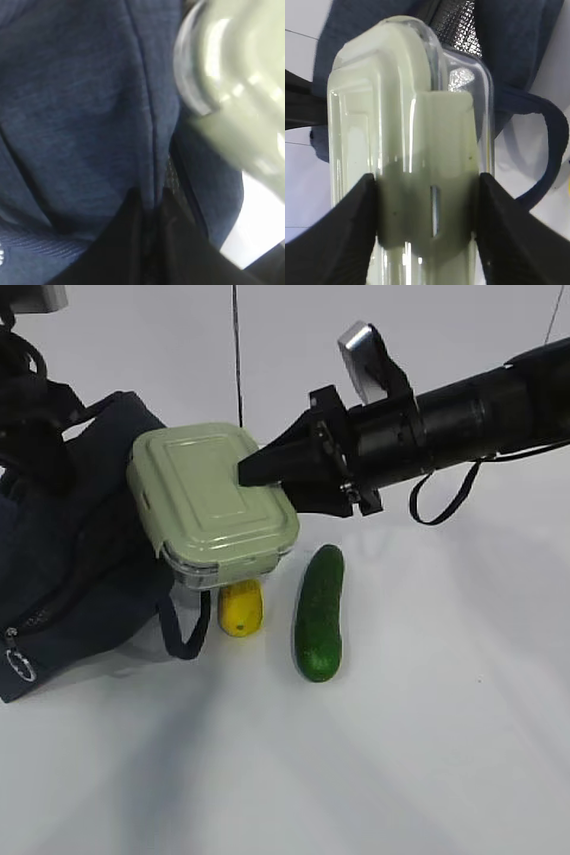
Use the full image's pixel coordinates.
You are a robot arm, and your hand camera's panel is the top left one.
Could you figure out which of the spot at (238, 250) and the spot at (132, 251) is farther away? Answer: The spot at (238, 250).
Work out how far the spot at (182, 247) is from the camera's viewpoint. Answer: Approximately 0.078 meters.
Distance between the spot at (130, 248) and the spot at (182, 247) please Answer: Approximately 0.014 meters.
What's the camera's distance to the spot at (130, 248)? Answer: Approximately 0.077 meters.
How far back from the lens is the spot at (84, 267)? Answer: Approximately 0.068 meters.
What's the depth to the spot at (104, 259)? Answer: Approximately 0.072 meters.
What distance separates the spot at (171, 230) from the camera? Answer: Approximately 0.086 meters.
